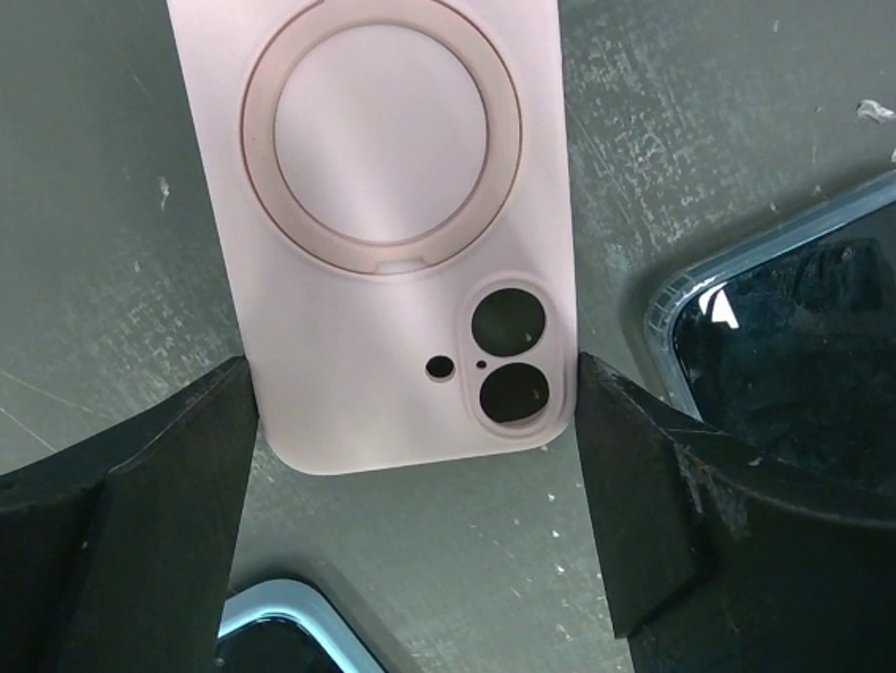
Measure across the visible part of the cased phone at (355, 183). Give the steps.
Real size: about 7.0 cm
Edge pixels: (210, 195), (565, 168)
Size in pixels = sqrt((565 - 210)^2 + (195 - 168)^2) = 356 px
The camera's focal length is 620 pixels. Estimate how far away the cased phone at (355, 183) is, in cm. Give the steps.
Distance from the camera = focal length * real size / size in pixels = 620 * 7.0 / 356 = 12.2 cm
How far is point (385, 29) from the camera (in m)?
0.12
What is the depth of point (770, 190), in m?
0.14
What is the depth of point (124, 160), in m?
0.14
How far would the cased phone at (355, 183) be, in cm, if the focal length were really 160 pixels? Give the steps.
Distance from the camera = focal length * real size / size in pixels = 160 * 7.0 / 356 = 3.1 cm
